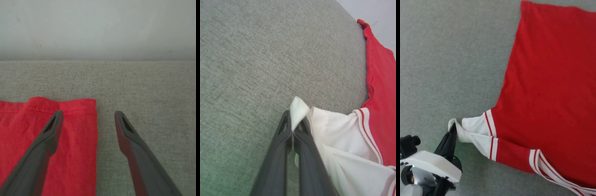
[request] camera to pixel 77,77 longer than camera to the white wall at 78,27? Write 1 for yes and 0 for no.
[reply] 0
[request] Farther one, pixel 146,142 or pixel 180,31?
[reply] Pixel 180,31
[request] Estimate how far from the lens pixel 66,142 is.
[reply] 14.0 centimetres
[request] What is the depth value of pixel 172,98?
[reply] 16.9 centimetres
[request] how far the white wall at 78,27 from pixel 172,98
[reply] 18.0 centimetres
[request] Range to pixel 179,162?
[reply] 13.6 centimetres
[request] camera to pixel 18,26 distance pls
[reply] 22.2 centimetres
